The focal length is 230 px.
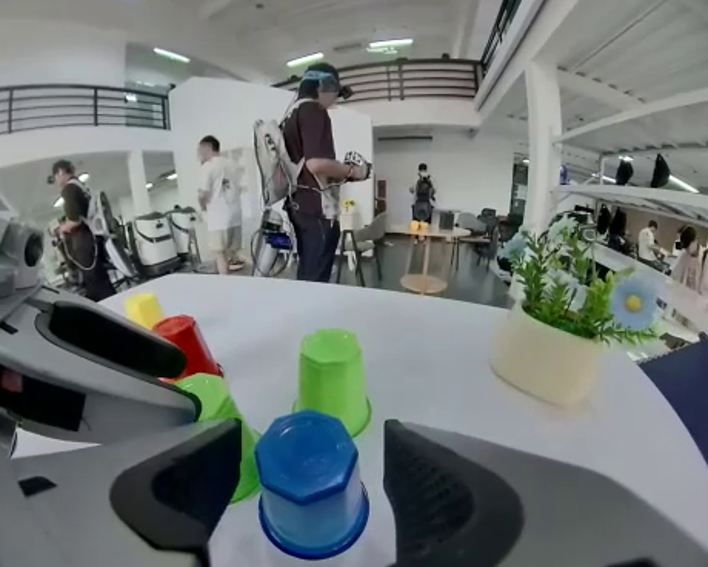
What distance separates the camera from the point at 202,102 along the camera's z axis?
9.838 ft

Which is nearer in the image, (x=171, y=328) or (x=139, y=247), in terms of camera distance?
(x=171, y=328)

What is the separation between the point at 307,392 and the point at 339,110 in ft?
12.23

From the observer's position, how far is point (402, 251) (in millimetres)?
4242

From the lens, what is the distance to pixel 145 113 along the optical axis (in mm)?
2984

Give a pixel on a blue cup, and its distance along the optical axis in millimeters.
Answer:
(311, 486), 73 millimeters

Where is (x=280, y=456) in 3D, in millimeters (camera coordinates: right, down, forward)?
(-30, 76, 83)

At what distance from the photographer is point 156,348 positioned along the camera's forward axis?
0.399 ft

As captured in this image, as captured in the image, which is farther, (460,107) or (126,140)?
(460,107)

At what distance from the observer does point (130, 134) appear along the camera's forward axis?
2.64m

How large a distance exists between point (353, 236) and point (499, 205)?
175.63 inches

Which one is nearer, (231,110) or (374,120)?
(231,110)

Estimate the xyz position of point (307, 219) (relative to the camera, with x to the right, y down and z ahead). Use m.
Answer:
(-0.237, -0.336, 1.180)

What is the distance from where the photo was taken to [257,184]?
339.6 cm

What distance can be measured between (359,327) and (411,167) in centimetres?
552.5

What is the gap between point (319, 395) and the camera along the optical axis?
0.517ft

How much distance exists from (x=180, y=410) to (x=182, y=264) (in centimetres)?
477.4

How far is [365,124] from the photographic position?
9.598 ft
